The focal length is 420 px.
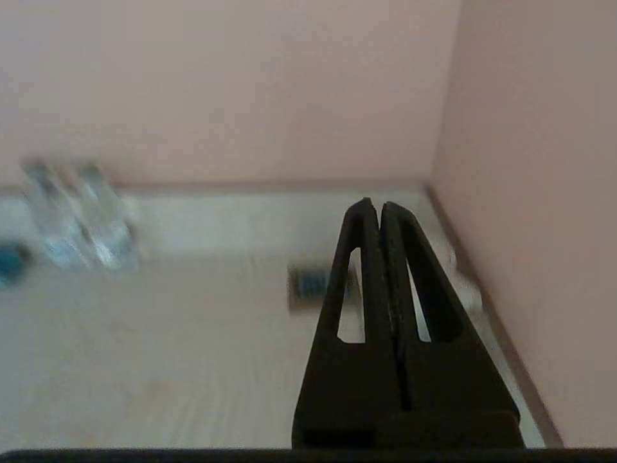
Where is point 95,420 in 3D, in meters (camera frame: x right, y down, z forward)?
(-0.288, 0.257, 0.590)

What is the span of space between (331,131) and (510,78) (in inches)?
12.45

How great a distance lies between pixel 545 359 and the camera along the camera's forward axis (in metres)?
0.421

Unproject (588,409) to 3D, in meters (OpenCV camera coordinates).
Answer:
(0.261, 0.167, 0.359)

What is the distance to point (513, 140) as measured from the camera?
0.453 m

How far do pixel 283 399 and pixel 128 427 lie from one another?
210mm

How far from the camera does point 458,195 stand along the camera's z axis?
2.040 feet

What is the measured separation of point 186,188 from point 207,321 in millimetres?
246

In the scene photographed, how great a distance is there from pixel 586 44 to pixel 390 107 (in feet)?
1.162

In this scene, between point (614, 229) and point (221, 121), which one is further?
point (221, 121)

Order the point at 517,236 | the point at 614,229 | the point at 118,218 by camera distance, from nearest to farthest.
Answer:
1. the point at 614,229
2. the point at 517,236
3. the point at 118,218

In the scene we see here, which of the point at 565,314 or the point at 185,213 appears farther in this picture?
the point at 185,213

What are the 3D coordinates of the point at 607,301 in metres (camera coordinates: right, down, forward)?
(0.256, 0.060, 0.329)

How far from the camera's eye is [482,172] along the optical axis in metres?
0.539

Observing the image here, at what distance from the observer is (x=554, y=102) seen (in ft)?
1.235

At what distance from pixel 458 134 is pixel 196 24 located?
40.9cm

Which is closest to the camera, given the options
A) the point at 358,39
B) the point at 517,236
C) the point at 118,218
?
the point at 517,236

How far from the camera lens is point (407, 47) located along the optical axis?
1.971 ft

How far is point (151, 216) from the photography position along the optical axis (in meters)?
0.808

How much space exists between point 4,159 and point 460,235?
0.777 meters

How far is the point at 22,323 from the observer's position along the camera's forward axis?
2.413 ft

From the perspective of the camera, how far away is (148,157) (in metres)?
0.753

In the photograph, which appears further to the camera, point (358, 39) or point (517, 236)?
point (358, 39)
